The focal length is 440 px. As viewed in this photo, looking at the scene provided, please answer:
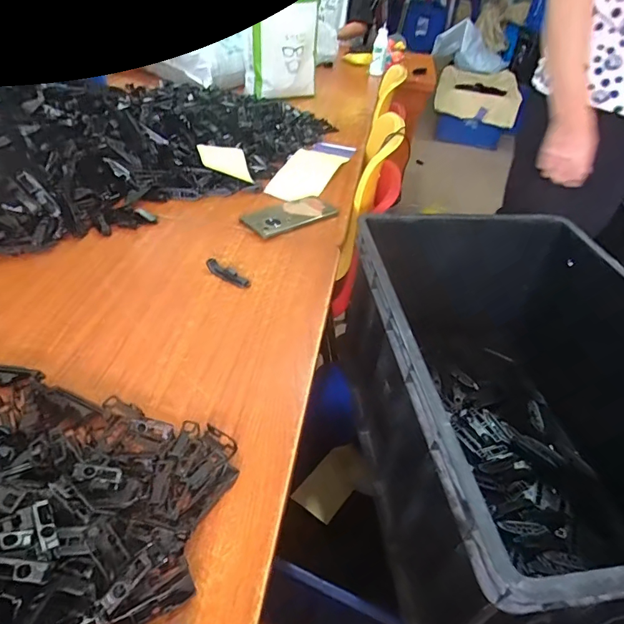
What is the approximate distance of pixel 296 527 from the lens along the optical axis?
2.878 ft

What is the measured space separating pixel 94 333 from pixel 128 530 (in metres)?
0.27

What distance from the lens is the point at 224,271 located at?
62.7 centimetres

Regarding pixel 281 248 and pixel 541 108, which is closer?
pixel 281 248

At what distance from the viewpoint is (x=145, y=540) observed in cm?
34.2

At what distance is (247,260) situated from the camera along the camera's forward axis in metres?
0.67

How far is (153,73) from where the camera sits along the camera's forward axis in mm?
1423

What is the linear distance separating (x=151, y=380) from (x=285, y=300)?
20.8cm

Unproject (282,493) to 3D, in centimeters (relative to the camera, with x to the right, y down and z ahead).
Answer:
(-2.7, 16.6, 40.3)

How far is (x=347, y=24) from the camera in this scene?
2015 millimetres

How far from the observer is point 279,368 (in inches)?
20.29

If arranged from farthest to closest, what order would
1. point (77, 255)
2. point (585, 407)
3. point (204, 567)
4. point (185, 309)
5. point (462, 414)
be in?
point (585, 407)
point (462, 414)
point (77, 255)
point (185, 309)
point (204, 567)

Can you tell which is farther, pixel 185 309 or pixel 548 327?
pixel 548 327

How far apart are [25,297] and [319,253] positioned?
1.347ft

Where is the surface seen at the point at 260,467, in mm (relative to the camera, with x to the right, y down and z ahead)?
(-49, 148, 420)

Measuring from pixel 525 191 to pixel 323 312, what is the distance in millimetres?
690

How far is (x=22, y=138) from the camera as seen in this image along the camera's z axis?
0.69 meters

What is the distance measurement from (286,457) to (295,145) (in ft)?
2.55

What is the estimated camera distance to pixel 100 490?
361mm

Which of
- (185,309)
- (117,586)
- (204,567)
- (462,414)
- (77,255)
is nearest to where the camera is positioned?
(117,586)

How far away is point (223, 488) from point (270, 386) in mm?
126

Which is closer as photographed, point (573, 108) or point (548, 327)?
point (573, 108)

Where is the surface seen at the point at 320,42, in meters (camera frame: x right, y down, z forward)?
(0.031, -0.991, 1.614)
